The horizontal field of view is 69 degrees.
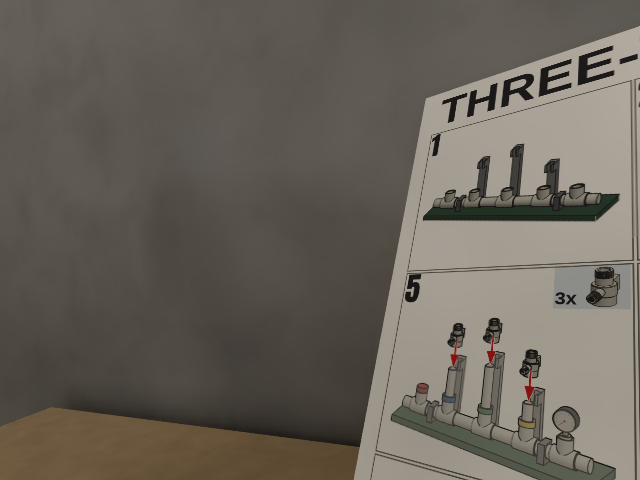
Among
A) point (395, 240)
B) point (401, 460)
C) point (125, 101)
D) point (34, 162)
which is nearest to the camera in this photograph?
point (401, 460)

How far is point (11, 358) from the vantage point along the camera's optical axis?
729 millimetres

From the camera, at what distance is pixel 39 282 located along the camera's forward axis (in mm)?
676

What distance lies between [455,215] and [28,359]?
0.721 m

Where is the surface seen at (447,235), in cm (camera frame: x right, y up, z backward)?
(6.5, 0.2, -23.5)

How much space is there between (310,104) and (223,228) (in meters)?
0.161

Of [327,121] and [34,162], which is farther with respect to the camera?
[34,162]

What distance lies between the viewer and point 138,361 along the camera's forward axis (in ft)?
1.899

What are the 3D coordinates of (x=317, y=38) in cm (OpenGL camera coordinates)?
(-0.2, 18.5, -42.5)

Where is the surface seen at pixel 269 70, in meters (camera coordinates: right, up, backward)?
(-0.049, 0.166, -0.454)

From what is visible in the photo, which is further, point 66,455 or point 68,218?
point 68,218

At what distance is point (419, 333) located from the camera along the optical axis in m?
0.221

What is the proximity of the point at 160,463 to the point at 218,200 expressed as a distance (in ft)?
0.854

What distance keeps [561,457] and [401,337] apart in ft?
0.275

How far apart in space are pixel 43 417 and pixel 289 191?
457 millimetres

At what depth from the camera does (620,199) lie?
0.611 feet

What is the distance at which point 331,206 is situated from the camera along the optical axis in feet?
1.410

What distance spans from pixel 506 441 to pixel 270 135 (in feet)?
1.166

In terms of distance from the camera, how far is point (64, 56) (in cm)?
61.2

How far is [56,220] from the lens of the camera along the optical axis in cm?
64.5

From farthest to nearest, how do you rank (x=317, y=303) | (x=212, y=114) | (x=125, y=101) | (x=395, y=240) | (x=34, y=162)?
(x=34, y=162) → (x=125, y=101) → (x=212, y=114) → (x=317, y=303) → (x=395, y=240)

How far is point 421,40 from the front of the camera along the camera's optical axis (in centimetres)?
37.8

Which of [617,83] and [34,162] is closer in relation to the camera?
[617,83]
